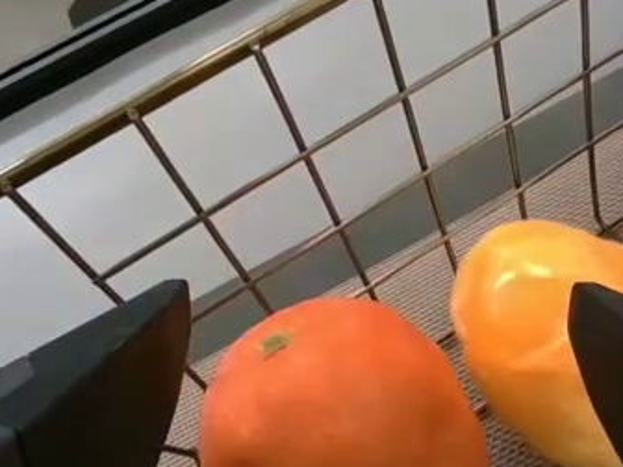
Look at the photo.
the orange at <342, 417> from fingertips, gripper axes ... left by 0.7 centimetres, then down by 2.8 centimetres, then forward by 0.3 centimetres
the yellow-orange mango at <529, 327> distance from fingertips ... 4.8 centimetres
